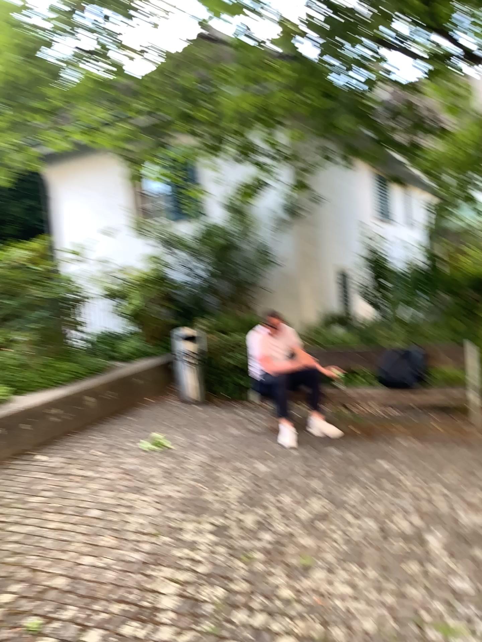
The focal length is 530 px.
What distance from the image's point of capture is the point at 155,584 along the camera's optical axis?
238cm

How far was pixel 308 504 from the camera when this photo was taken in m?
3.06

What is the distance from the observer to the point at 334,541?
8.57ft

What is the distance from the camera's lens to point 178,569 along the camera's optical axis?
97.9 inches

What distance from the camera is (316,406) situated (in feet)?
15.9

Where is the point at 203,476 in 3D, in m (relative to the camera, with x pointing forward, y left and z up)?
(3.62, 0.25, -1.10)

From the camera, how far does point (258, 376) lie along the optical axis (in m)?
4.73

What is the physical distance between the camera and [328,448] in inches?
156

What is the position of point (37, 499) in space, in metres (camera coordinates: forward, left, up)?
(3.45, 1.31, -1.20)

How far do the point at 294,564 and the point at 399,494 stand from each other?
3.10 feet

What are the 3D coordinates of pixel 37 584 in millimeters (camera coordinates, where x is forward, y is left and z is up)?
(2461, 932, -1248)

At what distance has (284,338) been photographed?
4840 millimetres

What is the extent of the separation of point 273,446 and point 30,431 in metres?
2.22

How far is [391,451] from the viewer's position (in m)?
3.79

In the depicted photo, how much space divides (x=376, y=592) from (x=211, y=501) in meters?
1.26

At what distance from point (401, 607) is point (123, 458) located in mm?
2529
